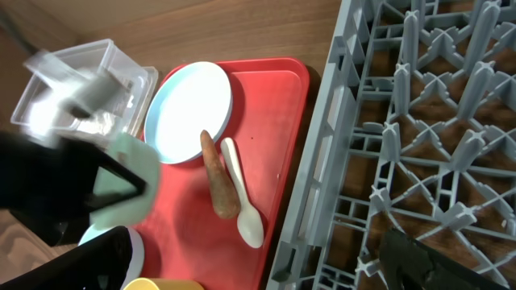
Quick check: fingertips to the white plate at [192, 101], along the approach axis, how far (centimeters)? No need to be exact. About 37cm
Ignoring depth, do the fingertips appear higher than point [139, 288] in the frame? Yes
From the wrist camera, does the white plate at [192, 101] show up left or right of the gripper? Left
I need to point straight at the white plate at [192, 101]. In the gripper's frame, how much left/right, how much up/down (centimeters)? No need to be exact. Left 11cm and down 5cm
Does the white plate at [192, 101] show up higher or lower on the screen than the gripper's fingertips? Higher
